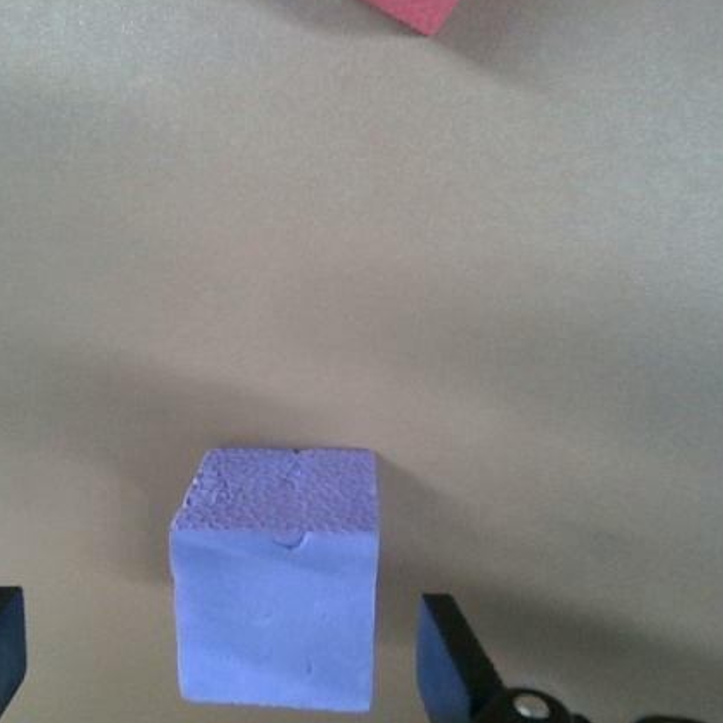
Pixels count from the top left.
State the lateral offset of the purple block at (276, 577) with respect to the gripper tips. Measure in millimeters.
Best guess: 14 mm to the right.
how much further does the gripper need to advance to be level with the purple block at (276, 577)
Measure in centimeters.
That'd be 2.1 cm.
